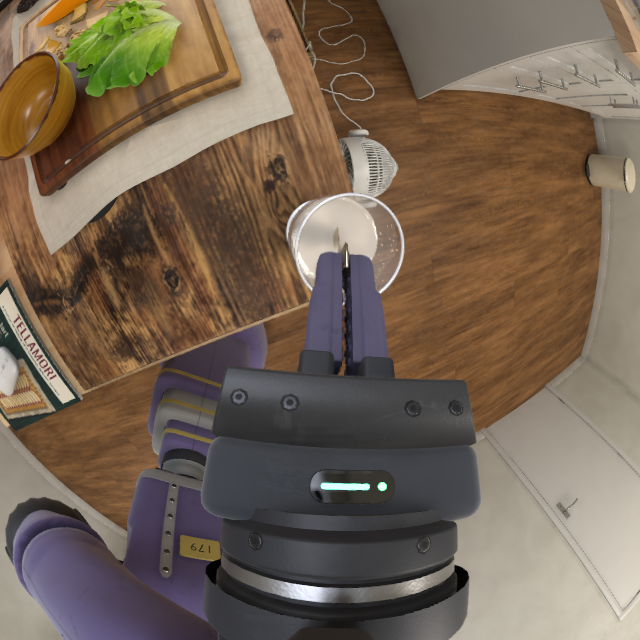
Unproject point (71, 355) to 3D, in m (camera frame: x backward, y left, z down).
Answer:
(-0.266, 0.336, 0.048)

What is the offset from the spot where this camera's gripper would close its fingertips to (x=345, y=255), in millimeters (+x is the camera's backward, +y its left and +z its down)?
(13, 0, -2)

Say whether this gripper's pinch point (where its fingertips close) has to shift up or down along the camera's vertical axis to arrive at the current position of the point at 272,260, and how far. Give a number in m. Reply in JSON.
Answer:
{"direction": "up", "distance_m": 0.037}

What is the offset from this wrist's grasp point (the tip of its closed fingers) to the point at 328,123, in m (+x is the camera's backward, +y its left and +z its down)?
(-0.105, 0.002, -0.174)

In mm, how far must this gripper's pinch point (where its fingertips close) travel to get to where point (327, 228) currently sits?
101

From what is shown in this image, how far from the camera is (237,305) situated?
29.4 cm

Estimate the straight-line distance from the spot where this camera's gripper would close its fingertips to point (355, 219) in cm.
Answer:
10.8

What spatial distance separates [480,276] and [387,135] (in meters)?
0.84

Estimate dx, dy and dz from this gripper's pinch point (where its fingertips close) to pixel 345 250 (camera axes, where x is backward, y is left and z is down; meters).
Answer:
(0.013, 0.000, -0.005)

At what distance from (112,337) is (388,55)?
131.3 centimetres

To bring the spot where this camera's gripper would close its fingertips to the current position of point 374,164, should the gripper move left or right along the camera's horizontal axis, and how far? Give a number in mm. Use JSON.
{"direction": "right", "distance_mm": 159}

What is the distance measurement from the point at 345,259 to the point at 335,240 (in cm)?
7.8

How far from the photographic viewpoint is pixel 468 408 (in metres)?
0.07

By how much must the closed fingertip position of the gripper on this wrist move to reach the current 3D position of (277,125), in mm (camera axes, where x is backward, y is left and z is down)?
(-97, 53, -166)

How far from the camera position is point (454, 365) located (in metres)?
1.49

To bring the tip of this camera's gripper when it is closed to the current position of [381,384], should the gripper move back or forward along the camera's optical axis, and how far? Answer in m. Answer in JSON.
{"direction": "back", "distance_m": 0.057}

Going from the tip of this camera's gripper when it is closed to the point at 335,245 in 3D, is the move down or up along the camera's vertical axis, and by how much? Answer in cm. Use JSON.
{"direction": "up", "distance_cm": 2.7}

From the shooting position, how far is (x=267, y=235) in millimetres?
270

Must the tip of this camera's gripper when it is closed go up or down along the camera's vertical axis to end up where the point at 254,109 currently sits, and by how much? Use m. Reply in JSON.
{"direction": "up", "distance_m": 0.181}

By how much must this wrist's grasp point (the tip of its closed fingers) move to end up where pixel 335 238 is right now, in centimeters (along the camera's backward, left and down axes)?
(-5.9, 0.0, -3.2)
